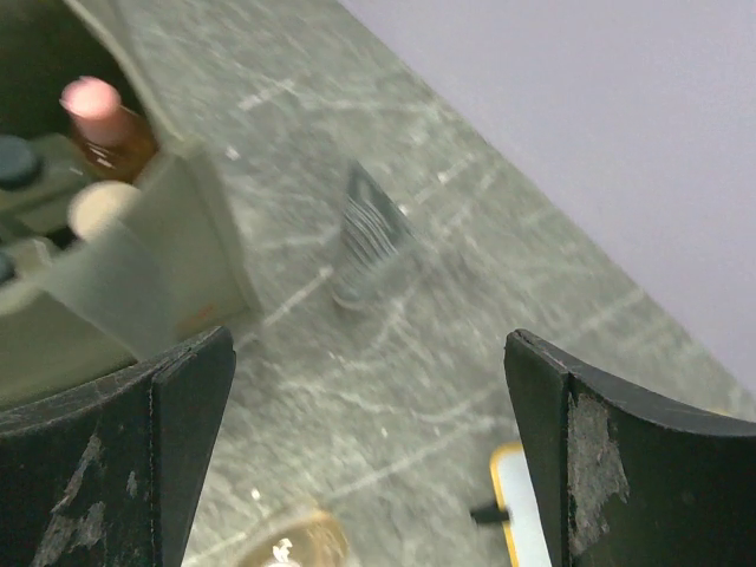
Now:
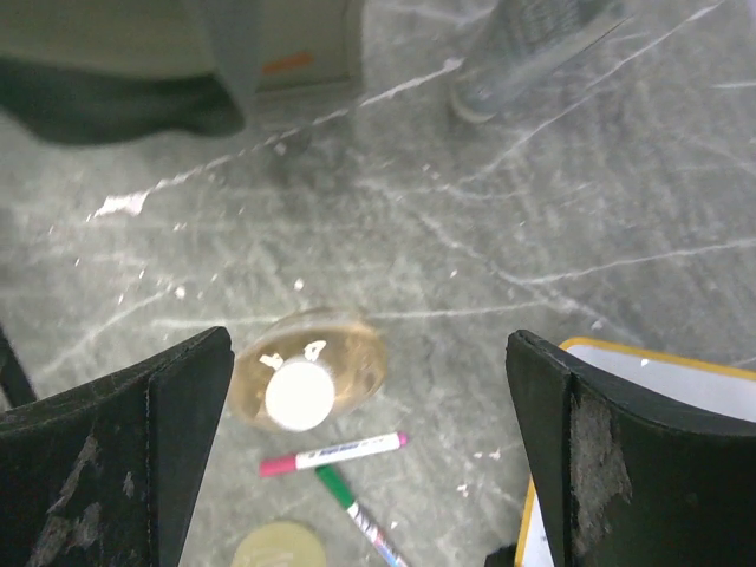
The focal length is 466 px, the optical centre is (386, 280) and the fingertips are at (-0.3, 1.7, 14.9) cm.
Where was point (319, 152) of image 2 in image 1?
[242, 374]
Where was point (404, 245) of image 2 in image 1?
[335, 424]
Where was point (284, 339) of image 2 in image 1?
[254, 550]
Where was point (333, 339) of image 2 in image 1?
[296, 534]
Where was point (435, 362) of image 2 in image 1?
[396, 517]
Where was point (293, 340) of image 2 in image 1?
[262, 548]
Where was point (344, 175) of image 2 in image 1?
[267, 385]
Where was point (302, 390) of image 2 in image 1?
out of view
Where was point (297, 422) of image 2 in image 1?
out of view
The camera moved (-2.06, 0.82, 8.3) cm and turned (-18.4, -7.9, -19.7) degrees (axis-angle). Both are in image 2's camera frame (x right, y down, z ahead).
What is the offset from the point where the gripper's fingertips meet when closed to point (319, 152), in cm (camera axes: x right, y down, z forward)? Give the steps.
In image 1: (242, 374)
Lens distortion: small
Corrected for the turn = (242, 374) rotated by (18.4, 7.9, 19.7) degrees = (312, 183)
Disparity in y = 183 − 152 = 31 px
Pixels from centre = 183 − 280 = -97 px
Depth = (focal length × move down − pixels from centre × move ahead) / disparity = (466 × 0.82 − (-97) × 8.3) / 31 = (382.12 − (-805.1)) / 31 = 1187.22 / 31 = 38.3 cm
Right of the camera = (x − centre x) × depth / focal length = (319 − 386) × 38.3 / 466 = -5.5 cm
Down from the camera = (y − centre y) × depth / focal length = (152 − 280) × 38.3 / 466 = -10.5 cm
Offset = (right, down, depth) − fingertips = (-5.5, -10.5, 38.3) − (-0.3, 1.7, 14.9) = (-5.2, -12.2, 23.4) cm
Is that point where the fingertips would close? no
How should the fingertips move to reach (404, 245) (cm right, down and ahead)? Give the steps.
In image 1: (335, 424)
Lens distortion: small
Corrected for the turn = (335, 424) rotated by (18.4, 7.9, 19.7) degrees = (381, 259)
Disparity in x = 381 − 404 = -23 px
Pixels from centre = 381 − 386 = -5 px
Depth = (focal length × move right − pixels from centre × move ahead) / disparity = (466 × (-2.06) − (-5) × 8.3) / (-23) = (-959.96 − (-41.5)) / (-23) = -918.46 / (-23) = 39.9 cm
Right of the camera = (x − centre x) × depth / focal length = (404 − 386) × 39.9 / 466 = 1.5 cm
Down from the camera = (y − centre y) × depth / focal length = (245 − 280) × 39.9 / 466 = -3.0 cm
Offset = (right, down, depth) − fingertips = (1.5, -3.0, 39.9) − (-0.3, 1.7, 14.9) = (1.8, -4.7, 25.0) cm
Is that point where the fingertips would close? no
